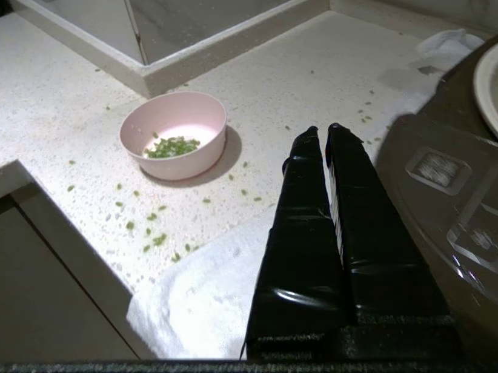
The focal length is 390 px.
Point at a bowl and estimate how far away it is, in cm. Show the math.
Position in the image: (184, 113)
Edge pixels: (119, 135), (225, 135)
Size in pixels = 225 - 119 = 106 px
Real size ≈ 12.0 cm
Distance from the camera = focal length * real size / size in pixels = 390 * 12.0 / 106 = 44.2 cm
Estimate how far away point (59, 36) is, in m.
0.657
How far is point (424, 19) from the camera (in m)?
0.647
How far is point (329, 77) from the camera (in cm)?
57.9
